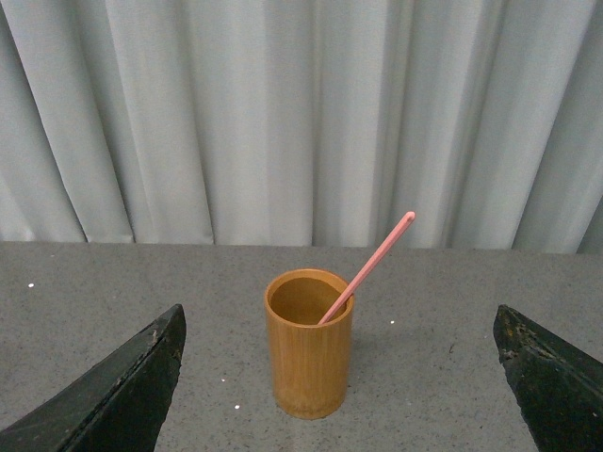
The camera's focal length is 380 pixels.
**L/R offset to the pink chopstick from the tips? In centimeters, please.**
It's 7.7 centimeters right.

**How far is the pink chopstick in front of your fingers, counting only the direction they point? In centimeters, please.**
Something like 18.9 centimeters.

